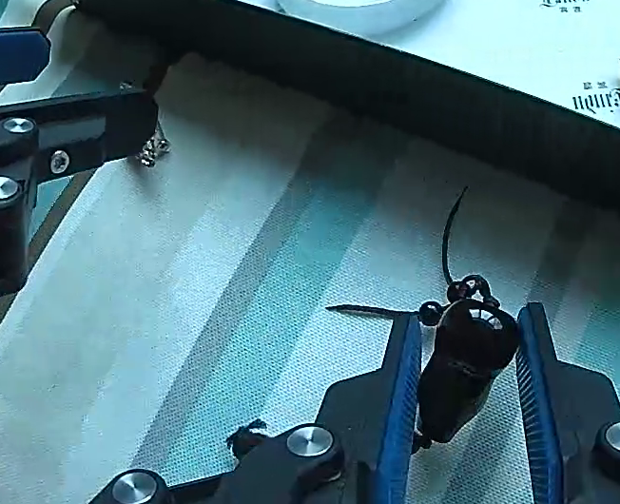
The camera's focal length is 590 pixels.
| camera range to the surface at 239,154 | 7.1 inches |
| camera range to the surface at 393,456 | 3.3 inches |
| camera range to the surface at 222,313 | 6.3 inches |
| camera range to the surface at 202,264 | 6.6 inches |
